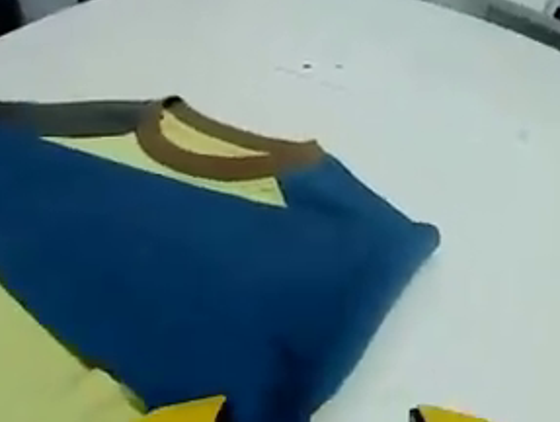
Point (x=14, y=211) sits 8.4 inches from the camera.
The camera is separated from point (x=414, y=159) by 11.7 inches.
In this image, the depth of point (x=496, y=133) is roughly 13.7 inches.
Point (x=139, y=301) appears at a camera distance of 7.0 inches.
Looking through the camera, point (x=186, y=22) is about 20.2 inches away.
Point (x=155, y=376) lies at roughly 5.9 inches from the camera.
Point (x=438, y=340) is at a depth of 7.1 inches.
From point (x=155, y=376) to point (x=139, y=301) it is 1.5 inches.
